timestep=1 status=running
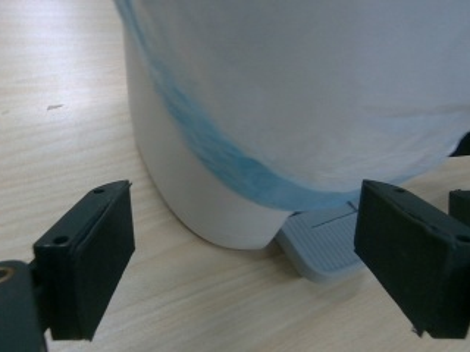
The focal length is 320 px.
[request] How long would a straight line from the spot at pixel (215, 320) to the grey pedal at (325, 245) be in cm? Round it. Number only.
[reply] 7
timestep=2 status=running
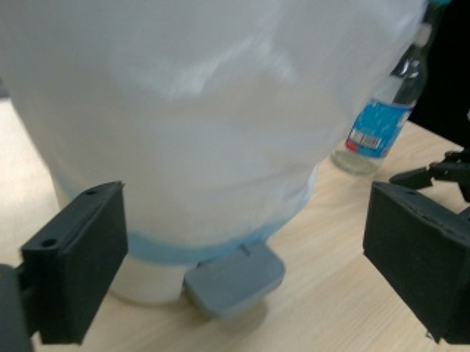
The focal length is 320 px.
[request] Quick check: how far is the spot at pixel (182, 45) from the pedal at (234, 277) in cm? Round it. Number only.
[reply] 16
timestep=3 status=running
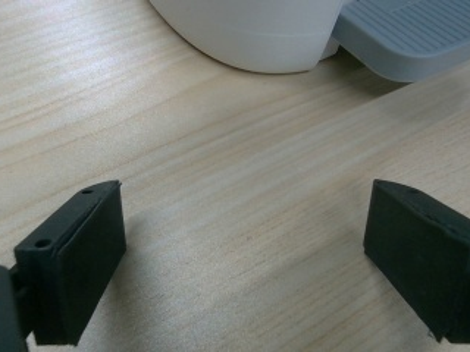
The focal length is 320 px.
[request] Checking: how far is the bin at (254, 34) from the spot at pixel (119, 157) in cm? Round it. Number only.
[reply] 7
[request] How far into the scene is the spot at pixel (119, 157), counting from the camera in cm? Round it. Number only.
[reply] 12
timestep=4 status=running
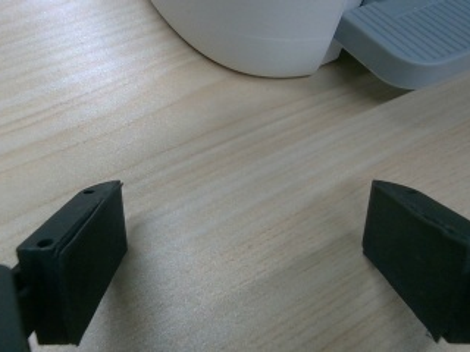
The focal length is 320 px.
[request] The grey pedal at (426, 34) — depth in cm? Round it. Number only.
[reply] 11
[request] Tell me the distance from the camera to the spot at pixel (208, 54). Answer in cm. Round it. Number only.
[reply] 14
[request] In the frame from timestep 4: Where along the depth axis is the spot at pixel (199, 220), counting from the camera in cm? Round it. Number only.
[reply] 11
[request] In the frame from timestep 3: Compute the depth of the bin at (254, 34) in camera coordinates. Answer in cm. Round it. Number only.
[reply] 13
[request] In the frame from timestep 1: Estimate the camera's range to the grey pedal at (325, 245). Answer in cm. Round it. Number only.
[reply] 17
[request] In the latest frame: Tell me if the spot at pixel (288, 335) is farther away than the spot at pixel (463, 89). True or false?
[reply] False
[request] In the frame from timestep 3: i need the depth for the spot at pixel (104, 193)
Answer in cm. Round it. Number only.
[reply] 8
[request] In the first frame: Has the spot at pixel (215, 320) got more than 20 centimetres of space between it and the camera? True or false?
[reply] False
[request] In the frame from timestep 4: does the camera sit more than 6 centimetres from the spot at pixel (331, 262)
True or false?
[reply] True
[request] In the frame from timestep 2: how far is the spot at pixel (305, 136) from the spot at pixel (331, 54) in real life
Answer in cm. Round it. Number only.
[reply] 4
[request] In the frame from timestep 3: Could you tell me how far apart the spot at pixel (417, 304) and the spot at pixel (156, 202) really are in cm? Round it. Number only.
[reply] 8
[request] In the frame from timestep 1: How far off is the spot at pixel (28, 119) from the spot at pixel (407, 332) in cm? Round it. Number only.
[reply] 28
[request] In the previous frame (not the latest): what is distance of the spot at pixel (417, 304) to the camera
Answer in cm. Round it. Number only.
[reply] 8
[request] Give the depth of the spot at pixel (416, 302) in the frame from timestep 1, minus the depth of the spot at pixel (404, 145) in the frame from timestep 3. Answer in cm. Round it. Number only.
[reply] -5
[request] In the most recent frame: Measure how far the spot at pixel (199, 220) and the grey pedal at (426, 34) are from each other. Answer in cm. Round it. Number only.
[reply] 10
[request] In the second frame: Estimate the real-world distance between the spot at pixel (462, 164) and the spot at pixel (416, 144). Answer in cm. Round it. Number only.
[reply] 19
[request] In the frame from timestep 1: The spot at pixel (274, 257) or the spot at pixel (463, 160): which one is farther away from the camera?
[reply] spot at pixel (463, 160)
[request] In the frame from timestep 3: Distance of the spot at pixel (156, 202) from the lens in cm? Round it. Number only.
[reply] 11
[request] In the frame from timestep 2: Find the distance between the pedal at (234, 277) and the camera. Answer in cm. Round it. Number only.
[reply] 21
